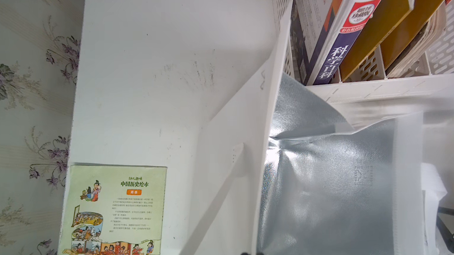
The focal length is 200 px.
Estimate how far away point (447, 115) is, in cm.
43.0
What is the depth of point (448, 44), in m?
0.386
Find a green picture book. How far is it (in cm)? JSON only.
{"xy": [112, 213], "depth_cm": 39.1}
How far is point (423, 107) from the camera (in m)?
0.432
